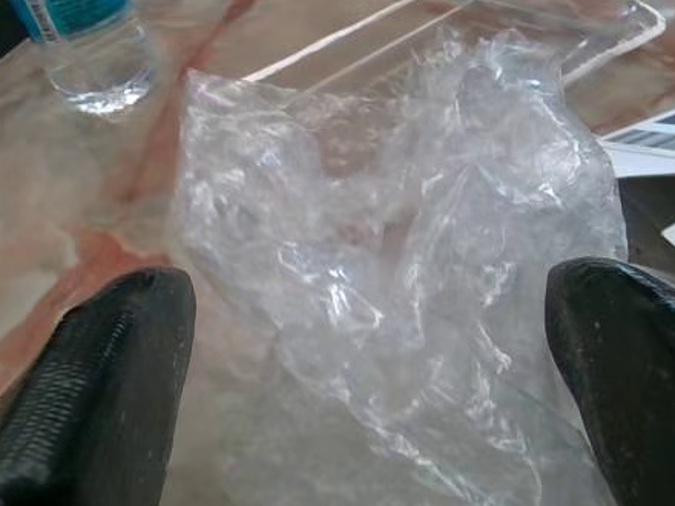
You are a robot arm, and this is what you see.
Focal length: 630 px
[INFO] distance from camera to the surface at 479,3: 31.4 centimeters
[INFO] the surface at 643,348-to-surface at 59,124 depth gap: 22.9 centimeters
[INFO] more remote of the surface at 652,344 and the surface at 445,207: the surface at 445,207
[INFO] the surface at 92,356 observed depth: 6.6 centimeters
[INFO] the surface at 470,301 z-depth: 10.9 centimeters
